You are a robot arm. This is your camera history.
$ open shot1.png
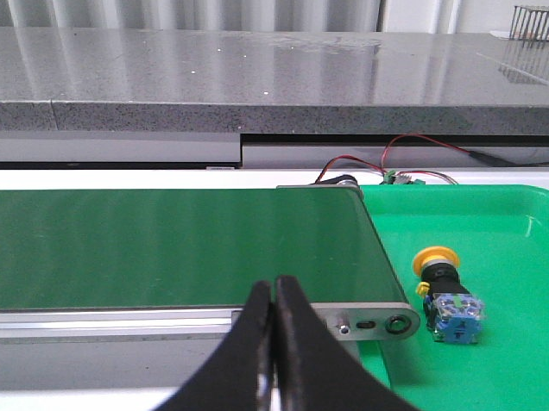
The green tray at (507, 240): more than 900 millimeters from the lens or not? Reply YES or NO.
NO.
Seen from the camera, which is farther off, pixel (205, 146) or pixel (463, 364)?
Pixel (205, 146).
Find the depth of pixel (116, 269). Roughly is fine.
Approximately 287 millimeters.
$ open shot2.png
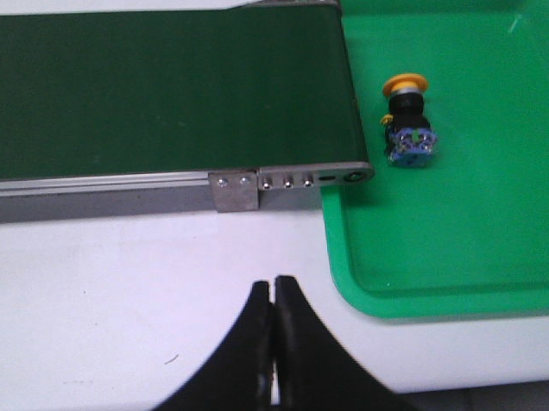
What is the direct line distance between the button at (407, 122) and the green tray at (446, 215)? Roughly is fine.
Approximately 82 millimeters.
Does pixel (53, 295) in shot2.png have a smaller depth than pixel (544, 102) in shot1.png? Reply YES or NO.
YES.
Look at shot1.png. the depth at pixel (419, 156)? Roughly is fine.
Approximately 585 millimeters.
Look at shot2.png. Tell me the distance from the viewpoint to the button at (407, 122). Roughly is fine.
Approximately 346 millimeters.
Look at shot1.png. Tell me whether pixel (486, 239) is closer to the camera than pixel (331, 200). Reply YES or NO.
NO.
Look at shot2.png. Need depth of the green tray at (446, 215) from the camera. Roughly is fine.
Approximately 350 millimeters.
